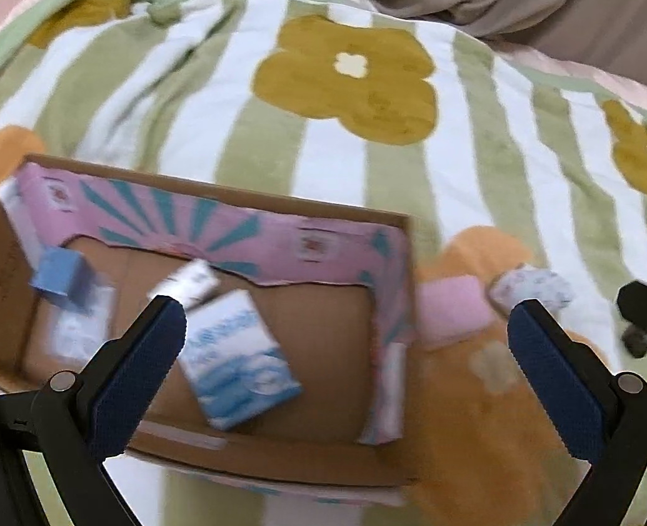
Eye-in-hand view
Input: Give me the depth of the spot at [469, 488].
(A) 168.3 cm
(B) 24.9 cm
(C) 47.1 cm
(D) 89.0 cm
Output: B
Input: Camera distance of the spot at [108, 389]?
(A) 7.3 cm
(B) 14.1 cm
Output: A
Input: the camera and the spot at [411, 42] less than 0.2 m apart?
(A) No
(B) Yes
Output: A
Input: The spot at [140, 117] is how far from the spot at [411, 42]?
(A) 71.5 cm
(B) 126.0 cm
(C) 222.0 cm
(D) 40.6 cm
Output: D
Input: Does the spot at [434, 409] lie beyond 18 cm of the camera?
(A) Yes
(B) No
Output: A
